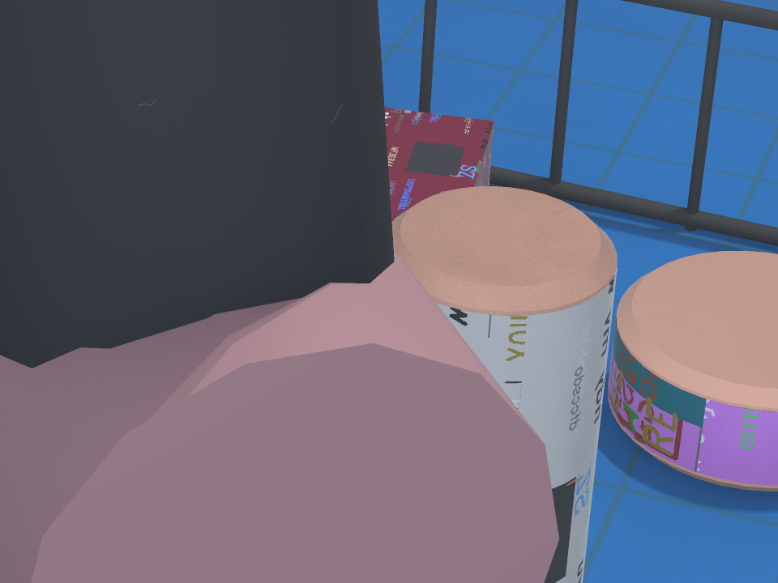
For the log: distance between the spot at pixel (766,393) and the spot at pixel (31,14)?
[1] 1326 mm
[2] 380 mm
[3] 710 mm
[4] 203 mm
[2] 380 mm
Let me know the depth of the spot at pixel (766,393).
[1] 6261 mm
[2] 676 mm
[3] 2982 mm
[4] 1420 mm
[2] 676 mm
The spot at pixel (747,371) and the spot at pixel (66,295): which is further from the camera?
[1] the spot at pixel (747,371)
[2] the spot at pixel (66,295)
[1] the spot at pixel (747,371)
Along the viewing direction, how far away is the spot at pixel (31,14)?
[1] 236 mm
[2] 336 mm
[2] 336 mm
How far back from the lens is the spot at pixel (270,487)?
[1] 698 mm
[2] 363 mm
[2] 363 mm
What's the straight distance from the spot at pixel (747,371) over to the spot at pixel (66,414)?
[1] 243 mm
[2] 166 mm
[3] 520 mm
[4] 355 mm
[4] 355 mm
Could you estimate how far the spot at pixel (66,414) is from the camera?
[1] 361 mm
[2] 224 mm
[3] 139 mm
[4] 584 mm
[1] 361 mm
Check whether the distance from the camera to the spot at pixel (80,414) is below 200 mm.
[1] No
[2] Yes
[1] No
